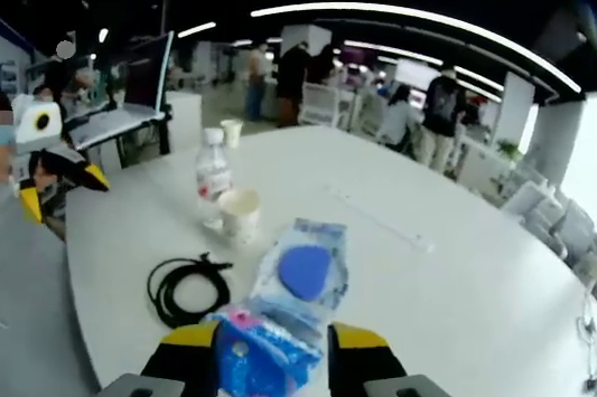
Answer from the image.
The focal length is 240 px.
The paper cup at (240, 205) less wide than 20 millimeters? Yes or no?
no

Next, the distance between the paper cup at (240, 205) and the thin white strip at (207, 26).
564.8 centimeters

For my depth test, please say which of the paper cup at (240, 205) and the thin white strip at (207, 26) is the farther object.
the thin white strip

